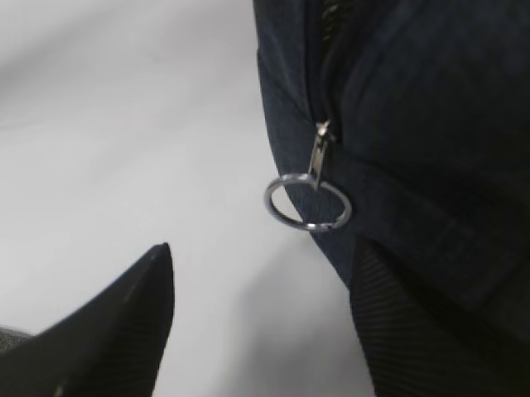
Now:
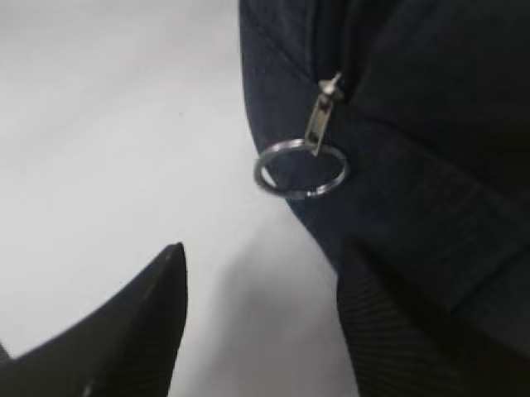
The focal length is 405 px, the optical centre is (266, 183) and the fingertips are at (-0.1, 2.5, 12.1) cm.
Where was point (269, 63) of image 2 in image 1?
[281, 108]
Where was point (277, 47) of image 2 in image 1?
[285, 96]
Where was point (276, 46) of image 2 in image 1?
[284, 95]
